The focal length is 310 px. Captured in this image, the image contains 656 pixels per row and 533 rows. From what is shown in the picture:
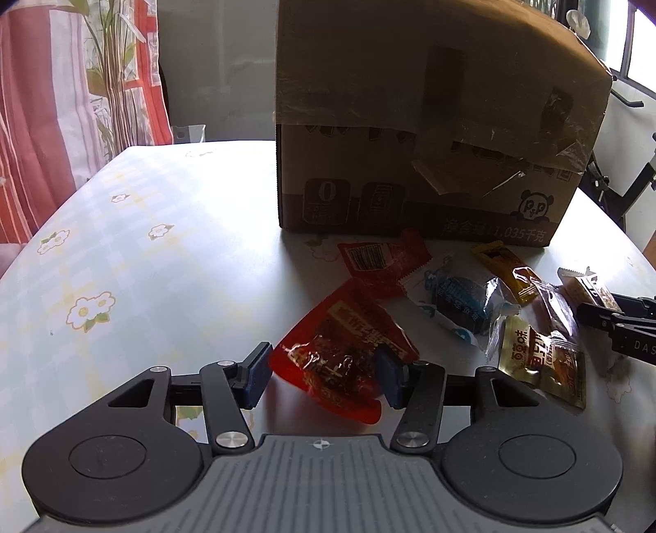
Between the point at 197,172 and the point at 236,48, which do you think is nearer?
the point at 197,172

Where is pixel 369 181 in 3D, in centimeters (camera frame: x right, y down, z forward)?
(3.6, -7.4, 22.6)

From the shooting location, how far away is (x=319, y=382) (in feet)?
0.445

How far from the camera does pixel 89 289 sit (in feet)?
0.647

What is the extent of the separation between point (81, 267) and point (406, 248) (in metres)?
0.285

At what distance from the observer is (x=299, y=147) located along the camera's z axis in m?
0.206

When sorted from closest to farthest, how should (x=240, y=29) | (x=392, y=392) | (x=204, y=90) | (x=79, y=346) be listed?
(x=392, y=392) < (x=79, y=346) < (x=240, y=29) < (x=204, y=90)

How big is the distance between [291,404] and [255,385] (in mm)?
55

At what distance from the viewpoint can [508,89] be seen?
0.163 meters

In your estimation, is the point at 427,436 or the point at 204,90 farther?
the point at 204,90

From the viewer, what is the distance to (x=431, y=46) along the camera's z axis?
0.149 meters

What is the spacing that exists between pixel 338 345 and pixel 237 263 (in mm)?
118

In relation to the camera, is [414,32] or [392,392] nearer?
[392,392]

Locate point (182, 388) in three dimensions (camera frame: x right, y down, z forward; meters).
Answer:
(-0.045, 0.036, 0.087)

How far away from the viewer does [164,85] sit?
0.942m

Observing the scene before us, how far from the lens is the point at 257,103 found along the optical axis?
1229mm

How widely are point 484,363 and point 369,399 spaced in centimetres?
9.3

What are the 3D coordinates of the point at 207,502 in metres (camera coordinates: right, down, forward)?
(-0.021, 0.040, 0.041)

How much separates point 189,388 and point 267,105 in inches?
56.70

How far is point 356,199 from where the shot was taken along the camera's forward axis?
237 mm

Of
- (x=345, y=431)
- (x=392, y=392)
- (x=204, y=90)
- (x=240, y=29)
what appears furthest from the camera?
(x=204, y=90)

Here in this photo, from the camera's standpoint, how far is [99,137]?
15.62 inches

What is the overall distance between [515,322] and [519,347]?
23mm
